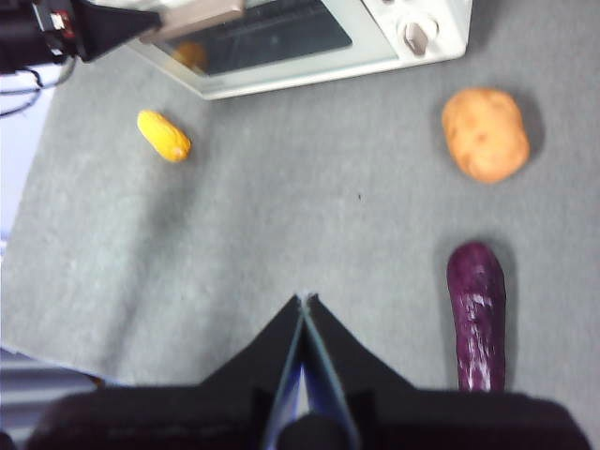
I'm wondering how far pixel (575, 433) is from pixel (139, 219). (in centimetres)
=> 66.2 cm
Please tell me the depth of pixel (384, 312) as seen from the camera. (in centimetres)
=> 41.3 cm
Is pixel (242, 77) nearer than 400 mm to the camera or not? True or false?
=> false
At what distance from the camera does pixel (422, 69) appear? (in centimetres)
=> 46.1 cm
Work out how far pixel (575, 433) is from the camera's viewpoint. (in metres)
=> 0.054 m
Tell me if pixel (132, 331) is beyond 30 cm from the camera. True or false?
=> true
